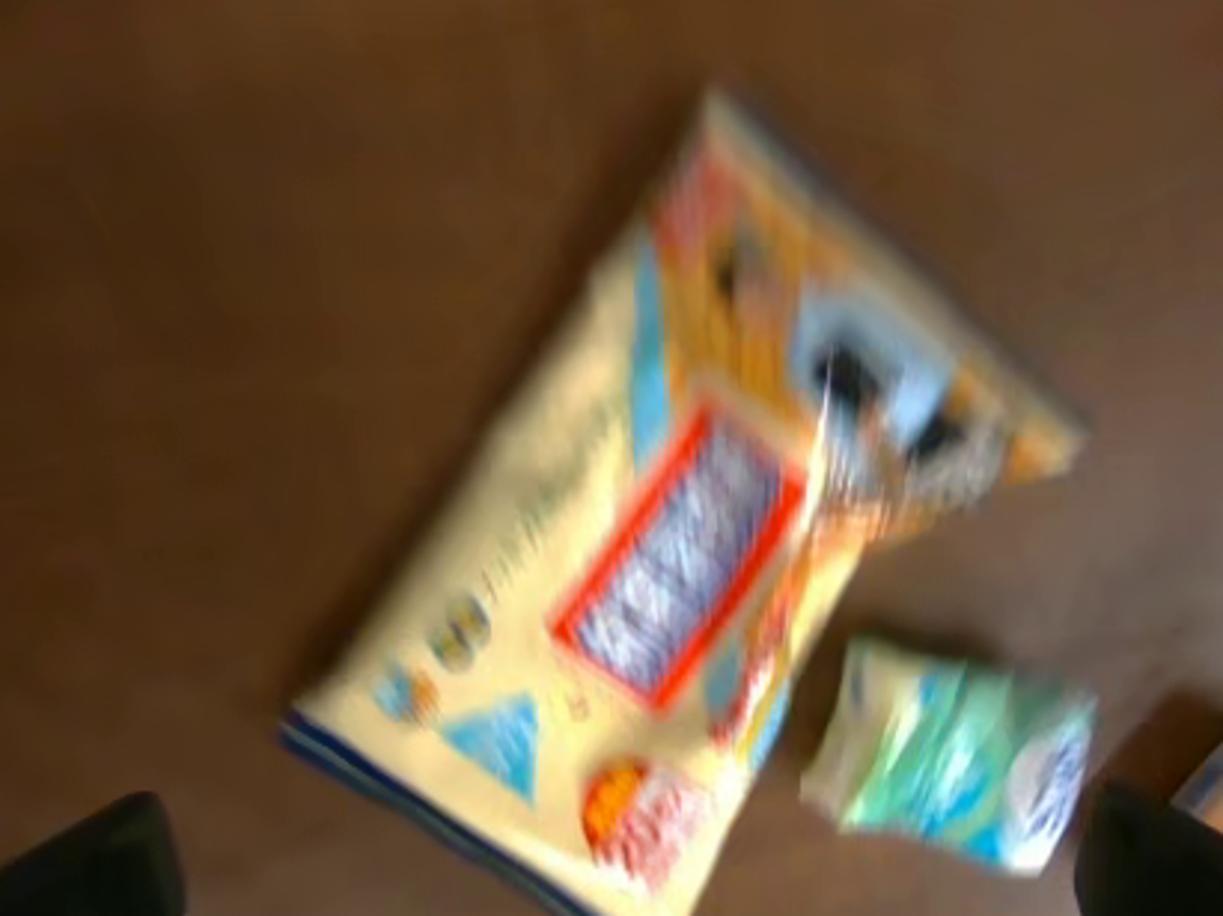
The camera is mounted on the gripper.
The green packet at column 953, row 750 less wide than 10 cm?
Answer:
yes
